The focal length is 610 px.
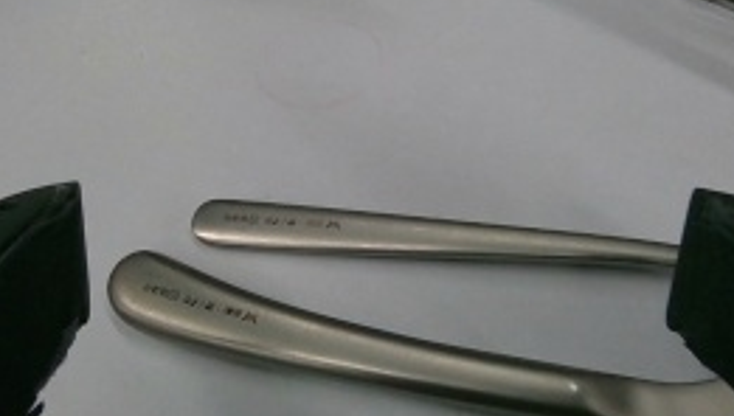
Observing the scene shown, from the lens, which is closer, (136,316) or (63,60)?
(136,316)

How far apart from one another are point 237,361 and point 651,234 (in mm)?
97

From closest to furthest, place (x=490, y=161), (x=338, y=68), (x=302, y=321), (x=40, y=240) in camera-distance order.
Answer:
(x=40, y=240)
(x=302, y=321)
(x=490, y=161)
(x=338, y=68)

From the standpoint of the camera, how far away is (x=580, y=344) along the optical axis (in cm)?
13.3

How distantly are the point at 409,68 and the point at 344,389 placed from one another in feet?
0.314

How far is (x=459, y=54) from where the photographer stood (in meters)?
0.183

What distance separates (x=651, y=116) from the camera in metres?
0.166

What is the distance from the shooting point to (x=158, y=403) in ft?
0.425

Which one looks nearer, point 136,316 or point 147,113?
point 136,316

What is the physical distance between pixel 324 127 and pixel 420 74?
0.034 metres

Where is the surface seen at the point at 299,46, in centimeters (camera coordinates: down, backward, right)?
(-5.1, -19.0, -2.2)

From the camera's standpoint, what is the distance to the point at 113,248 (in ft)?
0.498

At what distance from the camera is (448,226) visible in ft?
0.478

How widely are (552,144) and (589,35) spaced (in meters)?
0.045

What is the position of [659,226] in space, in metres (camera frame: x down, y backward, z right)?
(0.004, -0.147, 0.067)

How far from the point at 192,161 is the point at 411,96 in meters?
0.065

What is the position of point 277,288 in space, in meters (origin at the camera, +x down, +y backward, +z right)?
(0.018, -0.143, -0.021)

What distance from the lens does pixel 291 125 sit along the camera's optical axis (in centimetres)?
17.2

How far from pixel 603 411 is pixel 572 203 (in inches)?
1.97

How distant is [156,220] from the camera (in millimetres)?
156

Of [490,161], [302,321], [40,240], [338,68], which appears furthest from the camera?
[338,68]

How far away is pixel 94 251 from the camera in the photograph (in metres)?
0.151

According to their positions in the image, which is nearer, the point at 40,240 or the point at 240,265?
the point at 40,240
